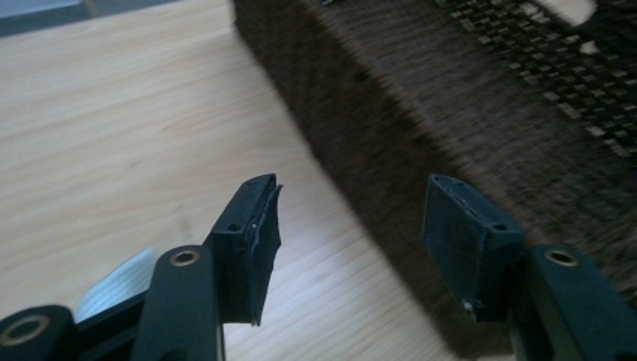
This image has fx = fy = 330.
Who is nearer to the camera, the point at (x=576, y=109) or the point at (x=392, y=151)?
=> The point at (x=392, y=151)
What's the camera's distance to the point at (x=365, y=328)?
=> 21.7 cm
Tell me if the point at (x=543, y=154) is farther away than the point at (x=358, y=110).
=> Yes
Range to the point at (x=107, y=137)?
=> 27.7 cm
If you stretched a string from the point at (x=576, y=109) straight to the point at (x=83, y=239), how long would it be?
=> 44.9 cm
